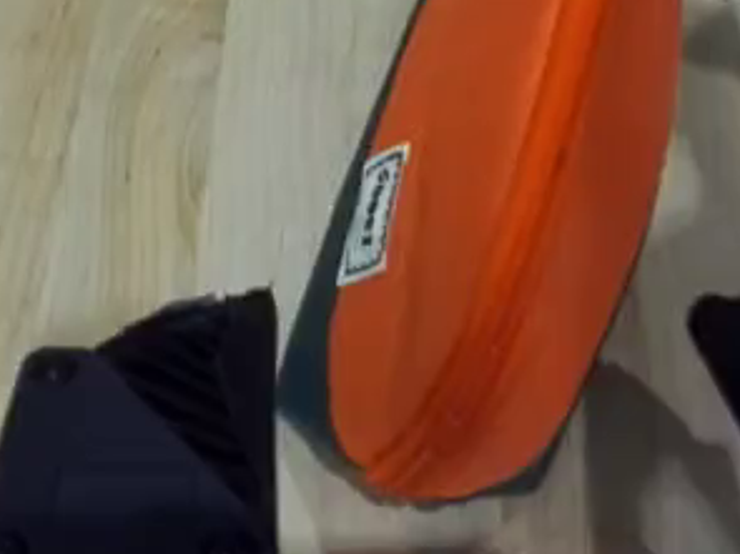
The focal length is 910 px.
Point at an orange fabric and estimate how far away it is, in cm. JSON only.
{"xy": [533, 88], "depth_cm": 19.8}
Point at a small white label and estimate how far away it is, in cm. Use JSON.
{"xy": [382, 169], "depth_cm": 24.1}
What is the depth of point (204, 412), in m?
0.130
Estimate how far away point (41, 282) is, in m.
0.275
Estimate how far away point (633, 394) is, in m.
0.265
